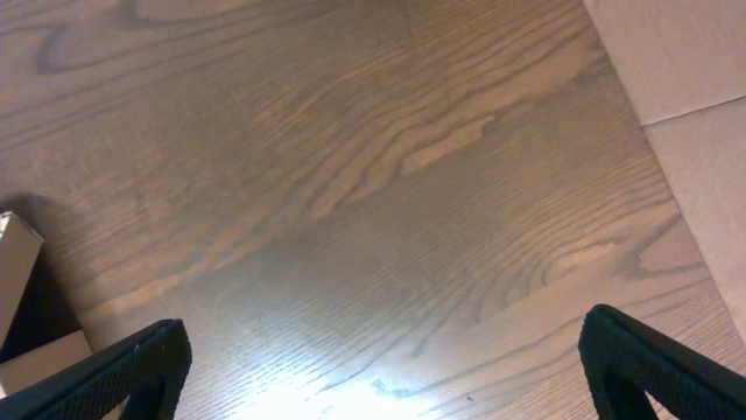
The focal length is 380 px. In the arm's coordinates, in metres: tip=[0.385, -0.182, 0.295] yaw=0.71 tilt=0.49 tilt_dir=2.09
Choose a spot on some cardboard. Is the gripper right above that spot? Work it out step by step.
Cardboard: at (674, 40)
Spot straight below the gripper: (341, 257)
Error right in the image ~ 0.321 m
Error up in the image ~ 0.215 m
Image right, in the arm's axes = (cos(yaw), sin(yaw)) = (cos(0.71), sin(0.71)) = (0.758, 0.652)
Image up, in the arm's axes = (-sin(yaw), cos(yaw)) = (-0.652, 0.758)
Move = error right * image right + error up * image up = 0.321 * (0.758, 0.652) + 0.215 * (-0.652, 0.758) = (0.103, 0.372) m
Target = tip + move = (0.385, -0.182) + (0.103, 0.372) = (0.488, 0.190) m
Length of the move = sqrt(0.103**2 + 0.372**2) = 0.386 m
Lined up (within 0.02 m)? 0.386 >= 0.02, so no
